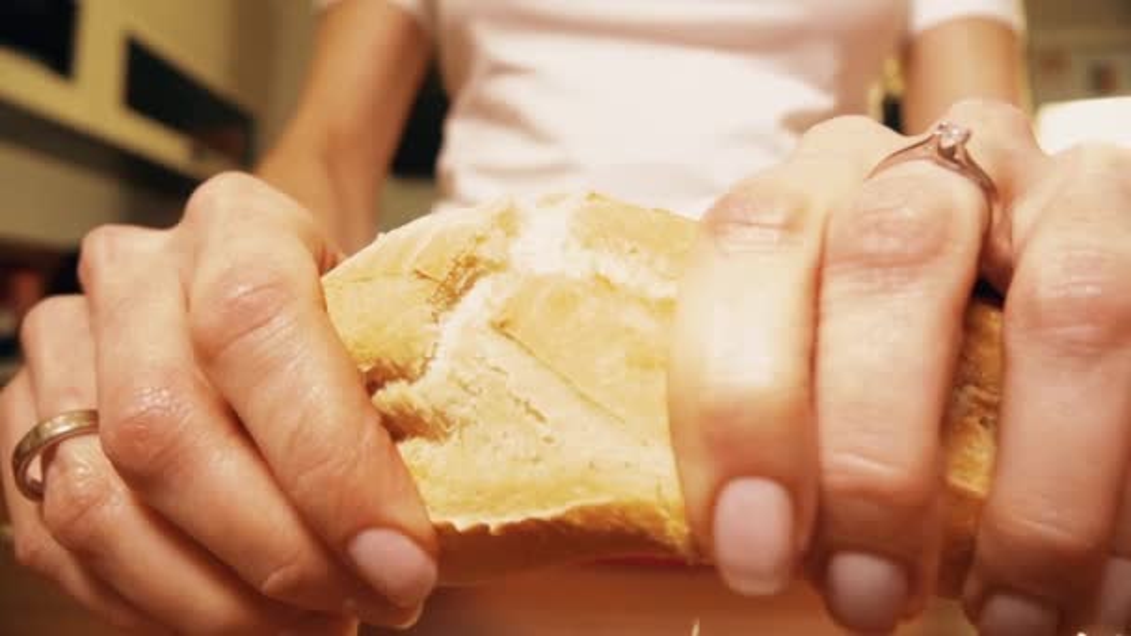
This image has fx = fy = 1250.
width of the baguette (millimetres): 73
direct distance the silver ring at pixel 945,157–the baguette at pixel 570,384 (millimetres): 81
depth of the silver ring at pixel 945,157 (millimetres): 229
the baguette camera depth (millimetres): 236
